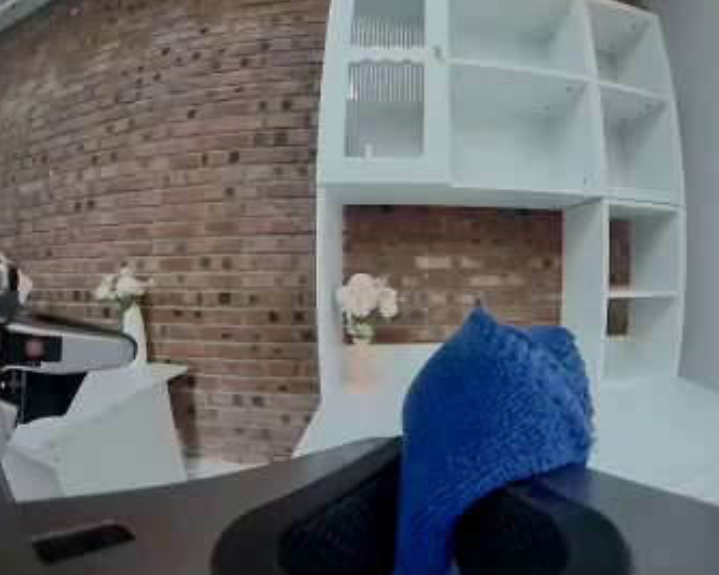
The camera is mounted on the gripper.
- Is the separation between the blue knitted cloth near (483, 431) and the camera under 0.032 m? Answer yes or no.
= No
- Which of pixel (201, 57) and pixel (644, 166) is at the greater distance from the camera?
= pixel (201, 57)
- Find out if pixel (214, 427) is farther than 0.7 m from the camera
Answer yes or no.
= Yes
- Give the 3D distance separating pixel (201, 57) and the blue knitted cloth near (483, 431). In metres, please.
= 1.52
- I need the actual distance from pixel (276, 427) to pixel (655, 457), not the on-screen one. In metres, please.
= 1.13
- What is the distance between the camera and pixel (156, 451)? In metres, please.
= 0.97
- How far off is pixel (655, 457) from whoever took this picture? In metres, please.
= 0.39
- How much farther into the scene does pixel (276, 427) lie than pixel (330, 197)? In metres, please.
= 0.33
